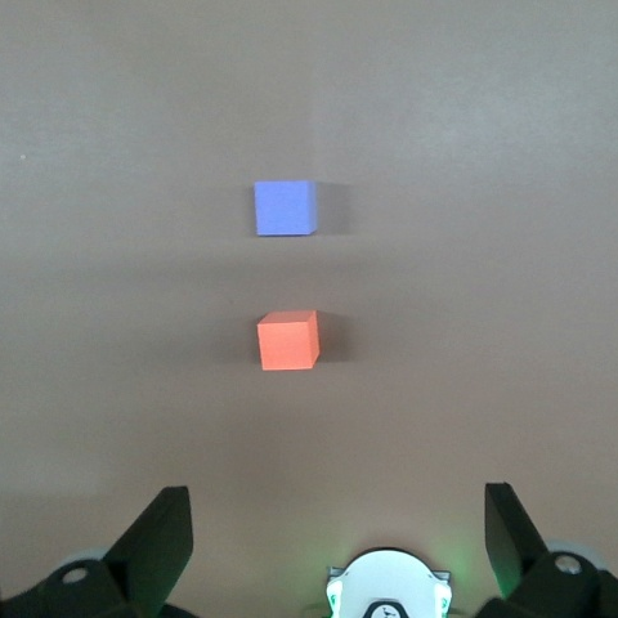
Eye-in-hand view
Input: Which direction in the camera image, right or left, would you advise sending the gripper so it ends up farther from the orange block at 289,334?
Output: right
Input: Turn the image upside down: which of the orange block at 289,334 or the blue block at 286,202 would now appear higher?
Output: the orange block
